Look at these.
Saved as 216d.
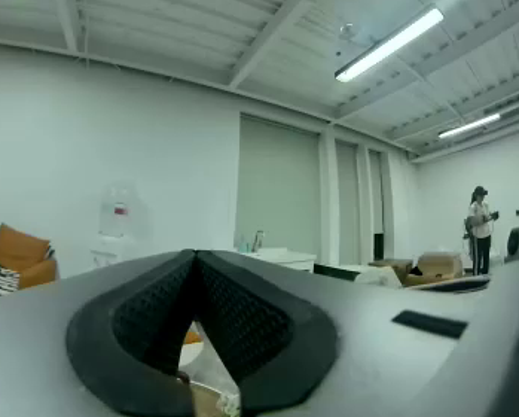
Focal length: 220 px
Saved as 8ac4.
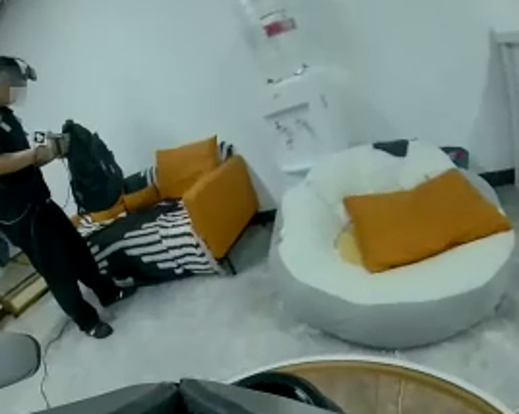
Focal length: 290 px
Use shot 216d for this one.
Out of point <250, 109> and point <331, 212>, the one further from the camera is point <331, 212>.
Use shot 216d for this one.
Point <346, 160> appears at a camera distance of 3.95 meters.
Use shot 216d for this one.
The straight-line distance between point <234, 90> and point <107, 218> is 2.01 meters.
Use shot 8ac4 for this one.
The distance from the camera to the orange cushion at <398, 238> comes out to 1.00 meters.
